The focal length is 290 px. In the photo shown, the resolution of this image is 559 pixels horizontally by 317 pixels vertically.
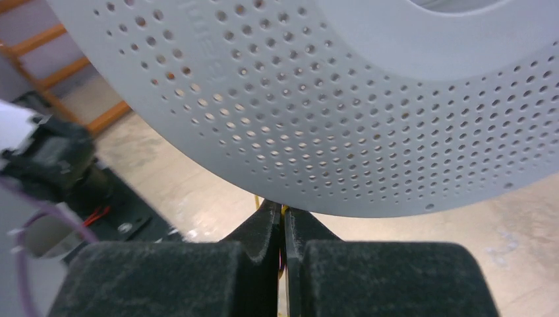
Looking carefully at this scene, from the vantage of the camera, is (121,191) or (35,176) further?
(121,191)

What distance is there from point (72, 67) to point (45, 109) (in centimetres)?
10.0

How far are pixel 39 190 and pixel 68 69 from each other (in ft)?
1.170

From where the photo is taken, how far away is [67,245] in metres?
0.395

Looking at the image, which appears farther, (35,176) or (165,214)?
(165,214)

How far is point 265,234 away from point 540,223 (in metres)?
0.506

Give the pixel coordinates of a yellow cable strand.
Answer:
(285, 209)

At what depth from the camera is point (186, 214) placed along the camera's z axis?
426 mm

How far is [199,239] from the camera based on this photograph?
40.6 centimetres

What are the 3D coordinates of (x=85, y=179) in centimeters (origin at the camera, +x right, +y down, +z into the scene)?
(-26.8, 2.2, 38.1)

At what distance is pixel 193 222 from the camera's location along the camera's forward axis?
0.418 m

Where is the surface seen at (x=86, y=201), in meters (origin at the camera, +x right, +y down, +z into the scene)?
(-0.279, 0.053, 0.397)

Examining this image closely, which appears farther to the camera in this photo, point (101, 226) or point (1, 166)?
point (101, 226)

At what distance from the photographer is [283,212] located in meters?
0.107

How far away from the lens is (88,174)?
0.387 metres

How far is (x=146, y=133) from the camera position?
0.503 meters

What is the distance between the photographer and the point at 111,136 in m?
0.500

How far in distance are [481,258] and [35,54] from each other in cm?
81.0
